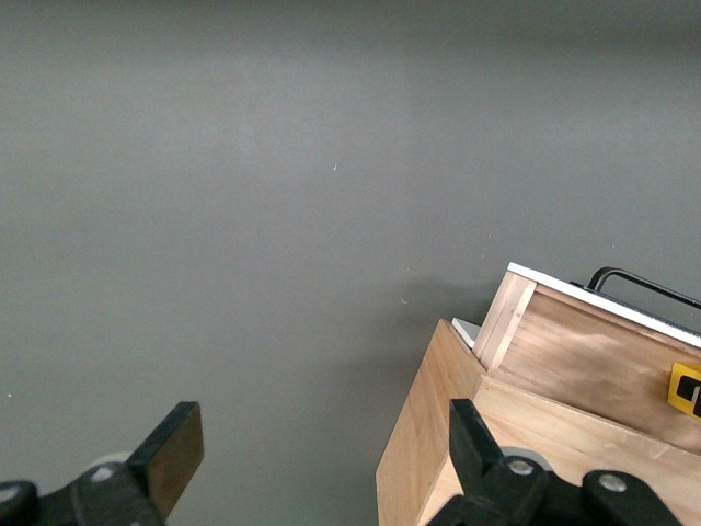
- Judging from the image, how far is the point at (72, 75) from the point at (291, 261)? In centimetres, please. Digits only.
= 37.0
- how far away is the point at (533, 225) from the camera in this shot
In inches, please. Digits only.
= 22.6
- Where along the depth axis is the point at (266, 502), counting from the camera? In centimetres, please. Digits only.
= 63.7
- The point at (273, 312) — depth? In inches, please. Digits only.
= 23.3
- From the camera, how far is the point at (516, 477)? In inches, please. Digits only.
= 4.0
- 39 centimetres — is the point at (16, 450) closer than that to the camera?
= no
